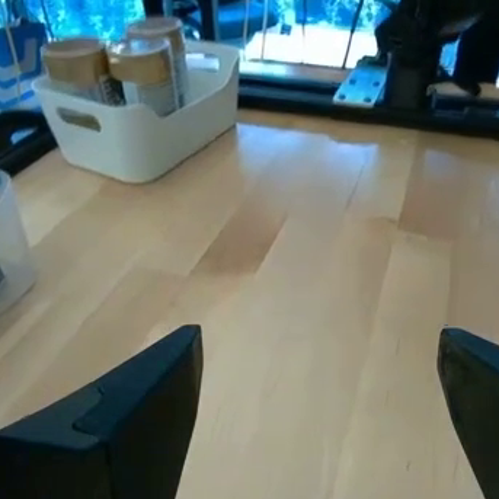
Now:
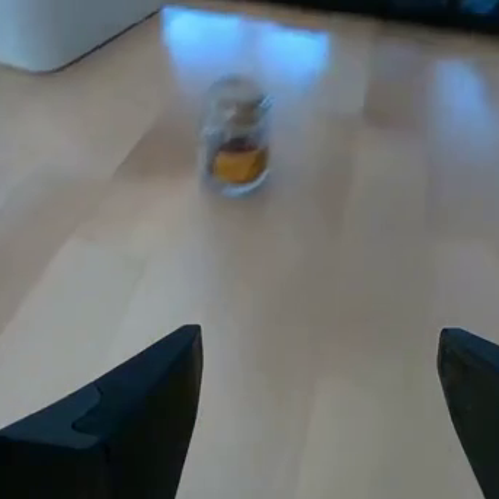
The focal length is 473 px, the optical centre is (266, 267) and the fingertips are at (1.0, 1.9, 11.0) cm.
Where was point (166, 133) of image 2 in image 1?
[236, 233]
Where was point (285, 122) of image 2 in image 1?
[334, 225]
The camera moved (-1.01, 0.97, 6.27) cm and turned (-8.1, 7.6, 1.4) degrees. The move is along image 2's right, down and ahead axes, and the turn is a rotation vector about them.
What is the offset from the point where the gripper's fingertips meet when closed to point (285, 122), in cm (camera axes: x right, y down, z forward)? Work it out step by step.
Match in image 1: (334, 225)
Lens distortion: small
With the camera's turn undone = (334, 225) rotated by (8.1, -7.6, -1.4) degrees = (270, 156)
Shift in y = 156 - 122 = 34 px
Pixels from centre = 156 - 267 = -111 px
Depth = (focal length * move down - pixels from centre * move ahead) / shift = (473 * 0.97 - (-111) * 6.27) / 34 = (458.81 - (-695.97)) / 34 = 1154.78 / 34 = 34.0 cm
Right of the camera = (x - centre x) * depth / focal length = (285 - 266) * 34.0 / 473 = 1.4 cm
Down from the camera = (y - centre y) * depth / focal length = (122 - 267) * 34.0 / 473 = -10.4 cm
Offset = (right, down, depth) - fingertips = (1.4, -10.4, 34.0) - (1.0, 1.9, 11.0) = (0.4, -12.3, 23.0) cm
If I closed now, would that point be between the fingertips? no
